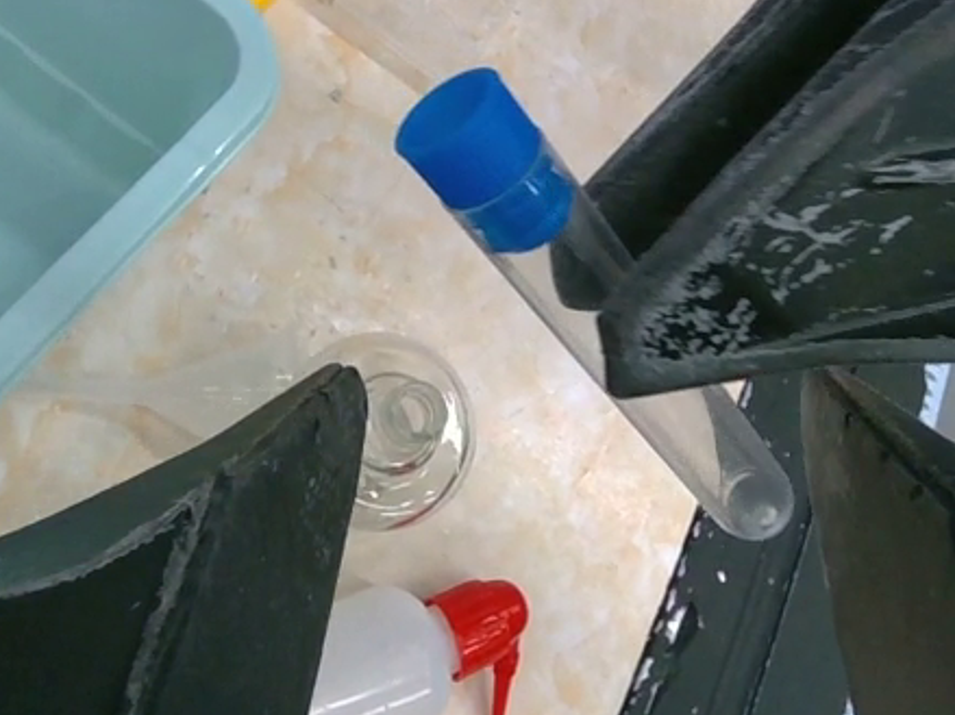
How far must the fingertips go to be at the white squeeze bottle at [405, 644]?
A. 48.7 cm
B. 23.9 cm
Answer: B. 23.9 cm
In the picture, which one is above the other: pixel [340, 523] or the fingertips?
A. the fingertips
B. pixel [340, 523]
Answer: A. the fingertips
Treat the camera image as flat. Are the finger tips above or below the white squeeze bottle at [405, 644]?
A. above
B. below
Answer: A. above
